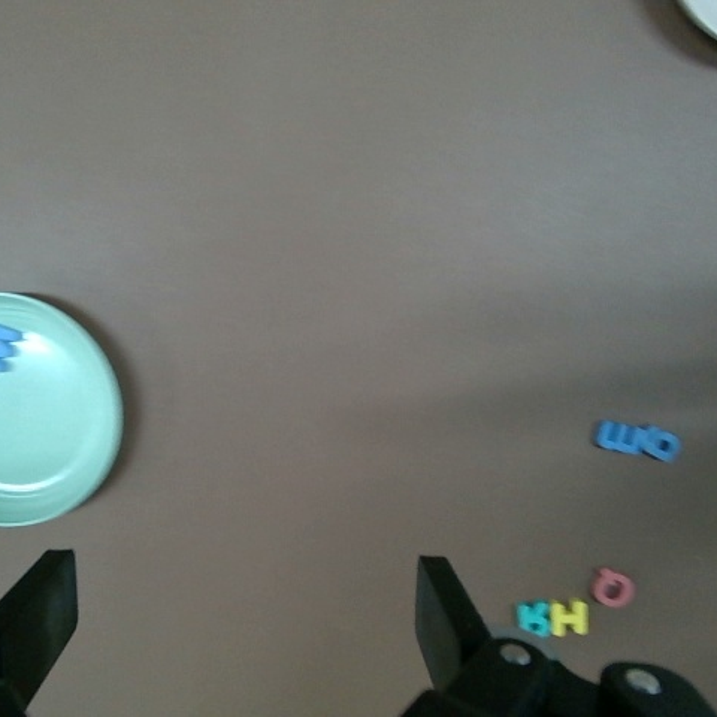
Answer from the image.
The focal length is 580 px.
How far left or right of the fingertips is the mint green plate at (2, 421), in inches? Just the number. Positive means right.
-9.2
How far ahead of the fingertips is the mint green plate at (2, 421), measured along the gripper's pointing direction, in inches? Just the number.
13.1
